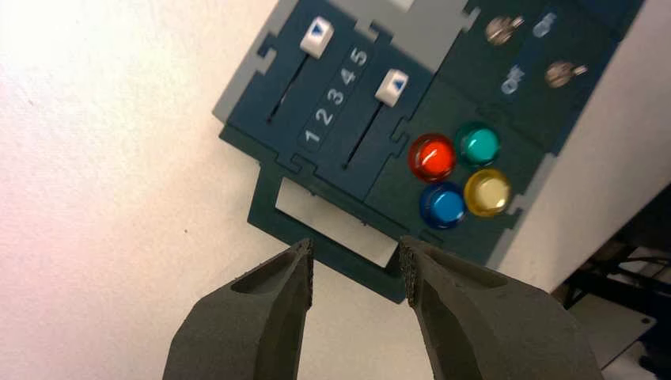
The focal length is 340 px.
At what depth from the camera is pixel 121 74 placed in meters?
0.275

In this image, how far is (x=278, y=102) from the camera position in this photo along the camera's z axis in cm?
21.4

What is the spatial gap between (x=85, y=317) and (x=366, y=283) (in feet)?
0.778

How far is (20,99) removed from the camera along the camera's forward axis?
0.265 meters

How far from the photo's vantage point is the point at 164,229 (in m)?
0.287

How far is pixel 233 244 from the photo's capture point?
0.296 meters

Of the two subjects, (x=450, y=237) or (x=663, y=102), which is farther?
(x=663, y=102)

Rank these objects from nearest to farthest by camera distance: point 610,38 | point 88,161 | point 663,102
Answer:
point 610,38 < point 88,161 < point 663,102

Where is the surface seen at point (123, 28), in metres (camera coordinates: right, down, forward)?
(-0.170, -0.132, 0.273)

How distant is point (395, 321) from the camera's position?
323 millimetres

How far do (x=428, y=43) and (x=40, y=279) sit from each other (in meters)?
0.348

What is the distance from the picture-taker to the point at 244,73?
0.210 meters

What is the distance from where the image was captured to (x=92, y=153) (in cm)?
27.5

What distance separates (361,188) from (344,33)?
10.0 centimetres

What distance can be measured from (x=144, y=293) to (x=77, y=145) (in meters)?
0.132

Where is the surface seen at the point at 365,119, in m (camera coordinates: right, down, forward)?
(0.020, -0.047, 0.223)

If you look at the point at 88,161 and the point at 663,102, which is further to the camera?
the point at 663,102

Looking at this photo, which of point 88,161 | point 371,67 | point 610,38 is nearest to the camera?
point 371,67

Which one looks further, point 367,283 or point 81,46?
point 81,46

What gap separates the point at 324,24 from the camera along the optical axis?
203 millimetres

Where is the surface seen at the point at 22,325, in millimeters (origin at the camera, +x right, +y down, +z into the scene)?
(-251, 108, 274)

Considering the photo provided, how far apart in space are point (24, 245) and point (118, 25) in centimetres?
19.1

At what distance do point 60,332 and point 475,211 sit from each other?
341mm
